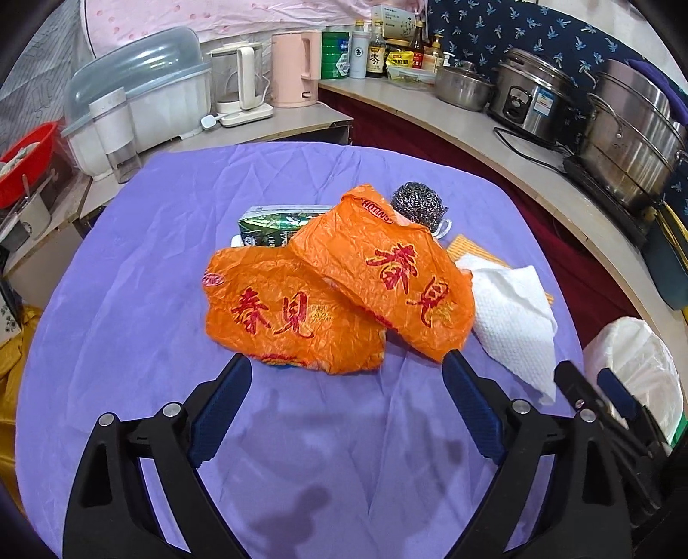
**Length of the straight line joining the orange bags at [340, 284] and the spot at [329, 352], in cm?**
5.7 cm

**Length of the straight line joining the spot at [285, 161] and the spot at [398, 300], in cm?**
27.4 cm

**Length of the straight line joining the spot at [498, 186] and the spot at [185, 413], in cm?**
52.1 cm

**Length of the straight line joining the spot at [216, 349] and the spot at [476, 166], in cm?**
50.0 cm

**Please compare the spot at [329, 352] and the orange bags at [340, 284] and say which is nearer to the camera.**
The orange bags at [340, 284]

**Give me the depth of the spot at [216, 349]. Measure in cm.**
18.6 cm

